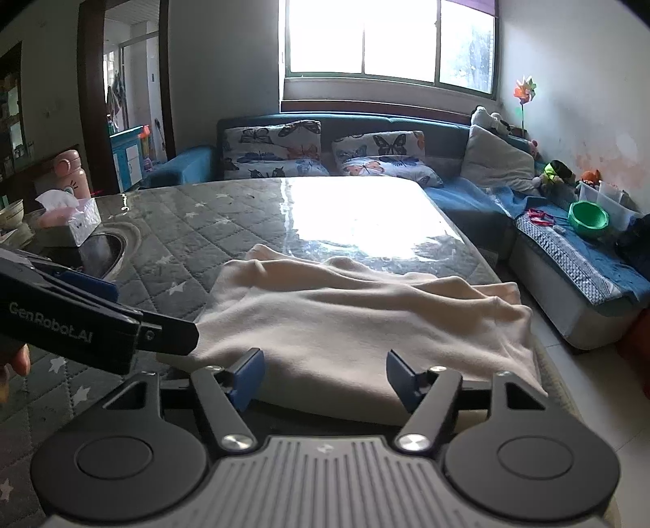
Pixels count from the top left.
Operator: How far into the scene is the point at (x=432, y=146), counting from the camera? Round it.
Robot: Seen from the camera, the point at (x=432, y=146) lies at a depth of 6 feet.
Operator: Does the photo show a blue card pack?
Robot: Nope
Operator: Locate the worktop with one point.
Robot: (x=211, y=215)
